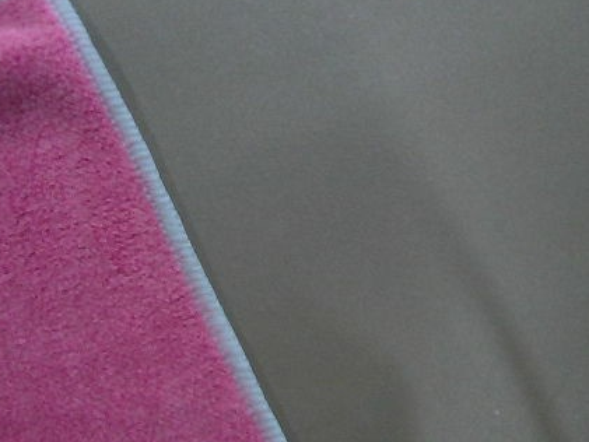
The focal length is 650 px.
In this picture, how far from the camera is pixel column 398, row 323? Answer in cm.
The camera is 20.2 cm from pixel column 398, row 323.

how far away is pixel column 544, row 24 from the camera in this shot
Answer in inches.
About 8.1 in from the camera.

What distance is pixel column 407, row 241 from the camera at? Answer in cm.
20.3 cm, roughly.

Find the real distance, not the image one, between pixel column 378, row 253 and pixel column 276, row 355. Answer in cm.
Approximately 4.5 cm.

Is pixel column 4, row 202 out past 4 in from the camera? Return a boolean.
true

